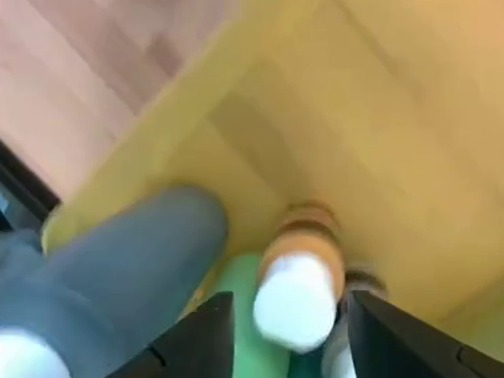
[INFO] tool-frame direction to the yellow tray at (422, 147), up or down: up
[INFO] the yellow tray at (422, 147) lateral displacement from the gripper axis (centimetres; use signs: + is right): +6.9
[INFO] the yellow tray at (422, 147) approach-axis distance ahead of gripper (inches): 4.8
